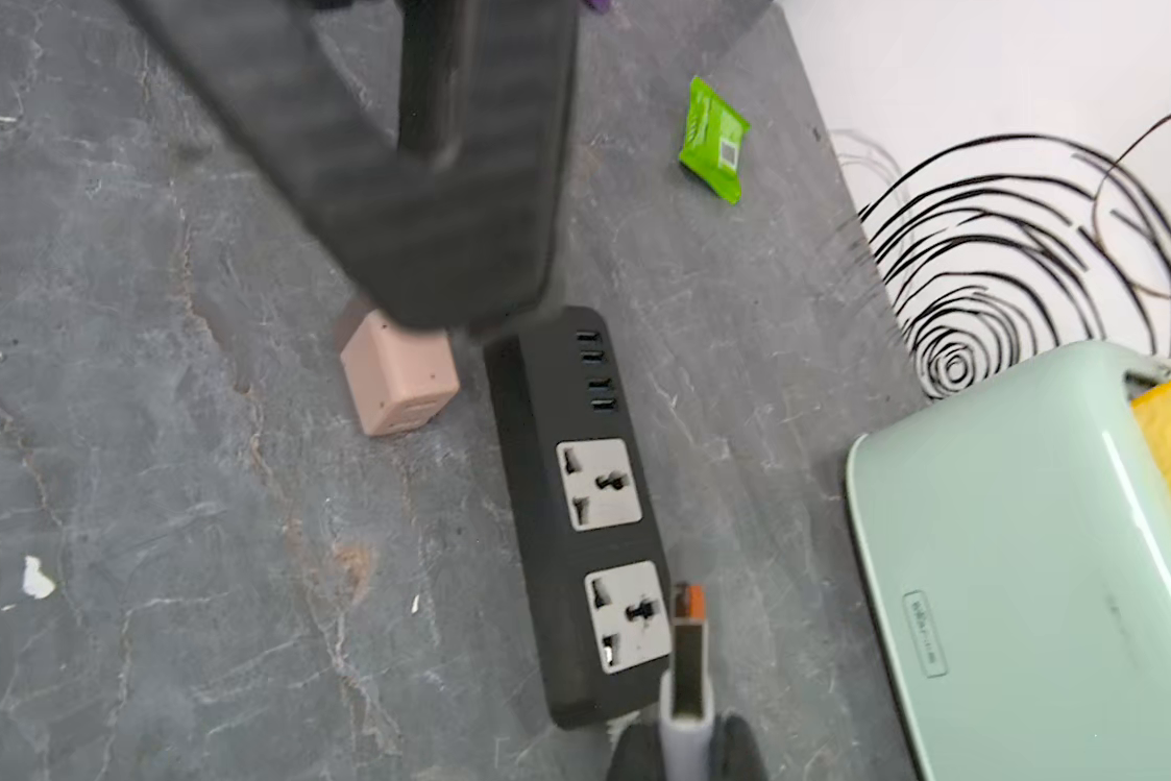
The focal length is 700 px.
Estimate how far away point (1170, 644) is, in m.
0.281
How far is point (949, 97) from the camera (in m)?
0.595
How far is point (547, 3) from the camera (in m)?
0.065
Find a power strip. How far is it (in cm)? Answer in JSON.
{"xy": [593, 560], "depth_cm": 27.1}
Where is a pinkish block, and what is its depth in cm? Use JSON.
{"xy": [399, 369], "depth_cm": 24.4}
